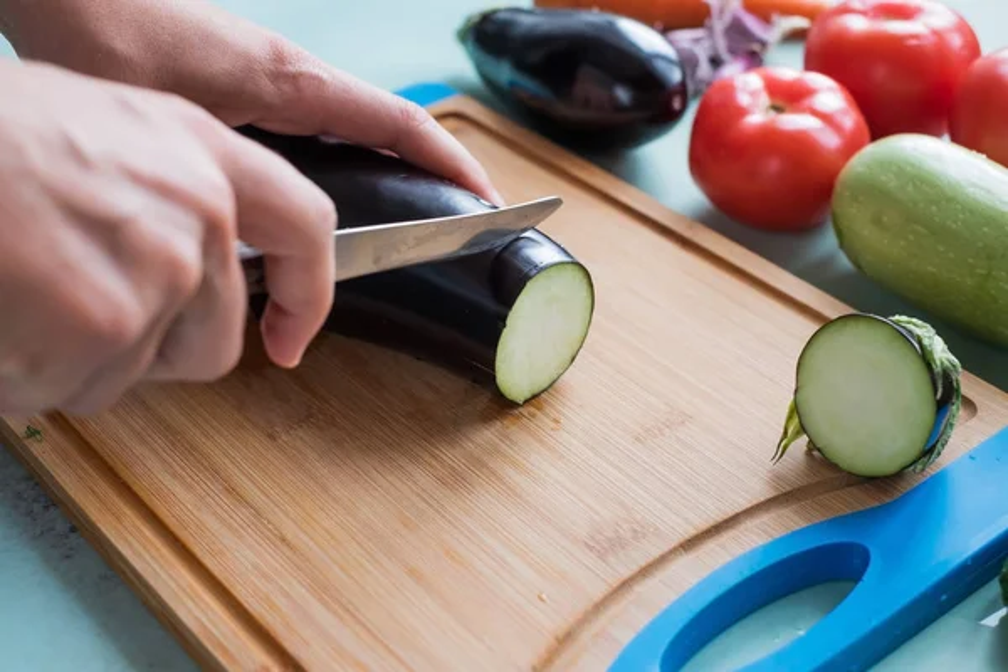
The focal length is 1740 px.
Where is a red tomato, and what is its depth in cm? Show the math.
Position in the image: (775, 145)
Opposite edges: (696, 182), (855, 106)
Apparent size = √((855 − 696)² + (182 − 106)²) = 176 px
True size ≈ 7.6 cm
Distance from the camera = focal length × true size ÷ apparent size = 1740 × 7.6 ÷ 176 = 75.1 cm
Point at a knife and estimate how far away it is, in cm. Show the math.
Position in the image: (417, 241)
Opposite edges: (246, 271), (561, 204)
Apparent size = √((561 − 246)² + (271 − 204)²) = 322 px
True size ≈ 10.9 cm
Distance from the camera = focal length × true size ÷ apparent size = 1740 × 10.9 ÷ 322 = 58.9 cm
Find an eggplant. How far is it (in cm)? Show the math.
Position in the image: (447, 298)
Opposite edges: (239, 130), (568, 365)
Apparent size = √((568 − 239)² + (365 − 130)²) = 404 px
True size ≈ 15.2 cm
Distance from the camera = focal length × true size ÷ apparent size = 1740 × 15.2 ÷ 404 = 65.5 cm
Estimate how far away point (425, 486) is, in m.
0.616
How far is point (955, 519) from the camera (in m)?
0.607
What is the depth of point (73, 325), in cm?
46.0
